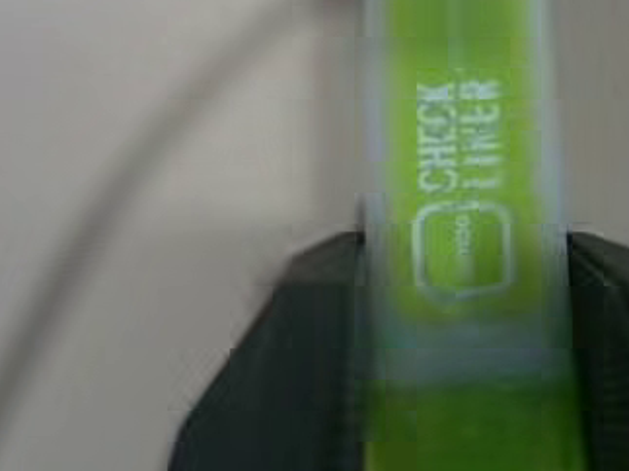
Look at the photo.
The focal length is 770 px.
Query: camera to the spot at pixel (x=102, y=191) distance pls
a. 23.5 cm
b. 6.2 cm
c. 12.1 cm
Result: c
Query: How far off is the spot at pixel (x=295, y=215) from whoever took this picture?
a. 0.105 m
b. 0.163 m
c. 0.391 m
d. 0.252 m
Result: a
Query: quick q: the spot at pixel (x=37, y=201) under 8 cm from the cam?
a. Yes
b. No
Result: b
